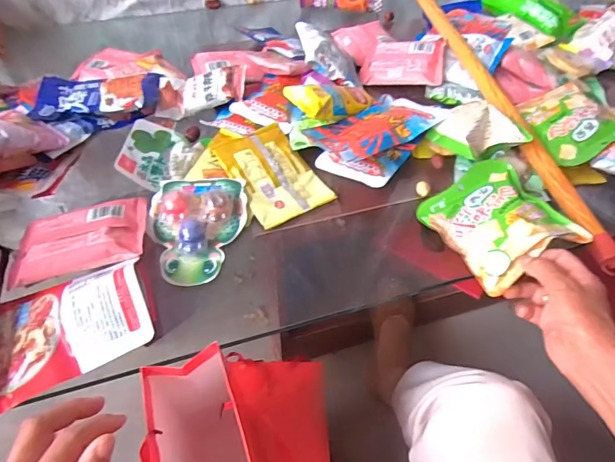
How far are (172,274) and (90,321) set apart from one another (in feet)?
0.320

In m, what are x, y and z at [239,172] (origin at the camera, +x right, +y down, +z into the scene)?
(-0.088, -0.076, 0.545)

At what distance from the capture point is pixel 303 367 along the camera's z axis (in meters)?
0.656

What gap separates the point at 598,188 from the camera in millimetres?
589

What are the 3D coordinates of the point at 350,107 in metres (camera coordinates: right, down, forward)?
(0.062, -0.176, 0.603)

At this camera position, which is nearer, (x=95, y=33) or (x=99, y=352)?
(x=99, y=352)

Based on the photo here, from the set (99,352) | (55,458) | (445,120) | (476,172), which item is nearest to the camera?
(55,458)

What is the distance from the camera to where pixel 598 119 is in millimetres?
570

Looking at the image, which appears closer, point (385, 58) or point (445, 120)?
point (445, 120)

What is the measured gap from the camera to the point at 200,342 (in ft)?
3.047

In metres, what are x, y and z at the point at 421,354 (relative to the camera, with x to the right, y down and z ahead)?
(0.223, 0.240, 0.826)

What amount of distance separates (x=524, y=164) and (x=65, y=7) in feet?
2.852

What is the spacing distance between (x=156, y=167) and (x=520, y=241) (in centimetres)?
43.6

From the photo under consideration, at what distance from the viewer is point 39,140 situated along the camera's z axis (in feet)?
1.697

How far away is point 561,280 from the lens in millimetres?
387

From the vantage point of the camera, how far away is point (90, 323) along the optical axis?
38.3 cm

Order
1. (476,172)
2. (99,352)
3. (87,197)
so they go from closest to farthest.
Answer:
(99,352) < (476,172) < (87,197)

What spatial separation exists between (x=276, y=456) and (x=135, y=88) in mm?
554

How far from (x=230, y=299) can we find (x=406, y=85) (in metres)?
0.601

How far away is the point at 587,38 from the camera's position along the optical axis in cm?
77.6

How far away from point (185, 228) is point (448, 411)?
0.337 meters

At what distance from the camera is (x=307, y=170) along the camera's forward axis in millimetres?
565

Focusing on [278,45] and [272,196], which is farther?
[278,45]
